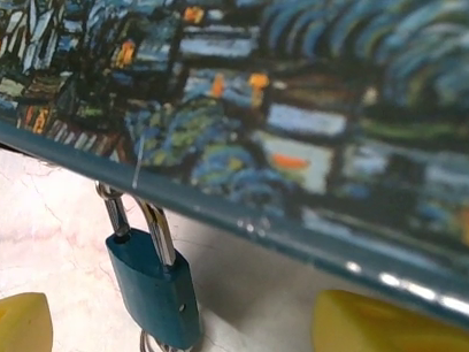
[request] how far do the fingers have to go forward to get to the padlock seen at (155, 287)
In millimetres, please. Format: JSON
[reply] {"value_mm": 10}
